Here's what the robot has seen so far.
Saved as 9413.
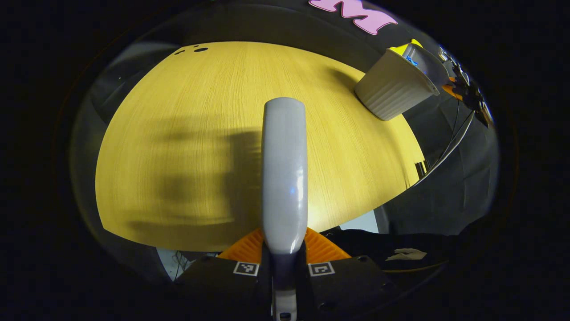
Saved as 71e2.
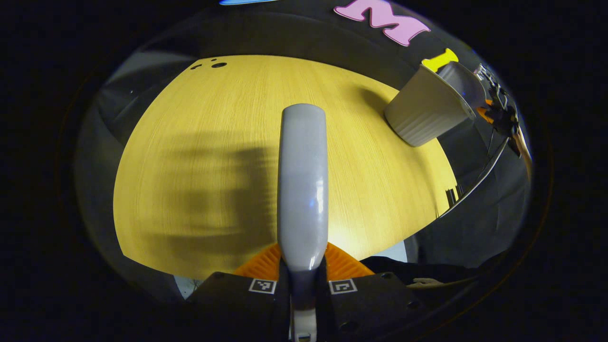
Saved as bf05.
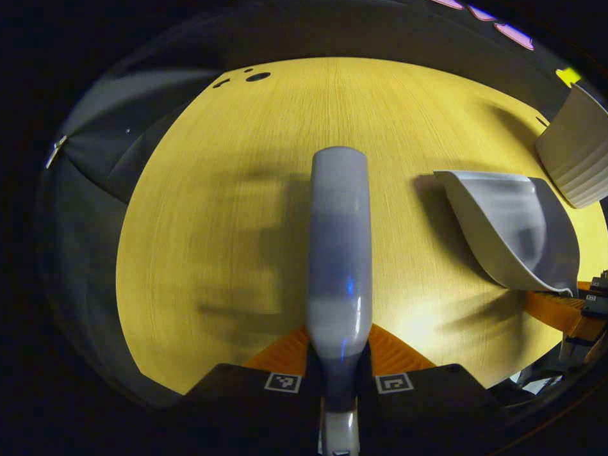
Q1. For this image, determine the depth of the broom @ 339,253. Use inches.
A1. 3.8

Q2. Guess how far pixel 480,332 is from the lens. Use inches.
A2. 4.5

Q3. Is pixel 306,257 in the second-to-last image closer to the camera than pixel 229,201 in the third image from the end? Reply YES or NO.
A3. YES.

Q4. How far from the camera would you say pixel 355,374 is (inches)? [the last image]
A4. 3.1

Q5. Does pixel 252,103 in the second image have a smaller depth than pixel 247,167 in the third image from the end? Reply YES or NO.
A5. NO.

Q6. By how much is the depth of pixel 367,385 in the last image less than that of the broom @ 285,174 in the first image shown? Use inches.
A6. 1.5

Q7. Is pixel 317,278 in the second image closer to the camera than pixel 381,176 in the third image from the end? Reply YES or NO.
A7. YES.

